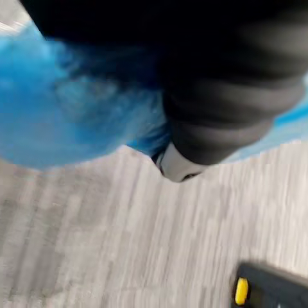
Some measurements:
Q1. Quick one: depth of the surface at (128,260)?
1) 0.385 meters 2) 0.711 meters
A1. 2

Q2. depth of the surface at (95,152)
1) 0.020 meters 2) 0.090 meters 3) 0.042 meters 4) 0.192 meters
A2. 2

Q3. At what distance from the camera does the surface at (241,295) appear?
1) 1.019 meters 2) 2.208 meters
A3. 1

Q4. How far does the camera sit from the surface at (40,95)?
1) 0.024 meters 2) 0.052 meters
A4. 2

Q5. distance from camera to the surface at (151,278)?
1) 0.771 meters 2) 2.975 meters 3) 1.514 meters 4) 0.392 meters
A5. 1

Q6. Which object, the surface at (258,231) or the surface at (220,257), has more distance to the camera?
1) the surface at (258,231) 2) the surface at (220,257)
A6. 1

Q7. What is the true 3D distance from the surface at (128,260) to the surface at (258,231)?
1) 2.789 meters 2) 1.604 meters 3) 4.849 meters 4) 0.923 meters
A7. 4

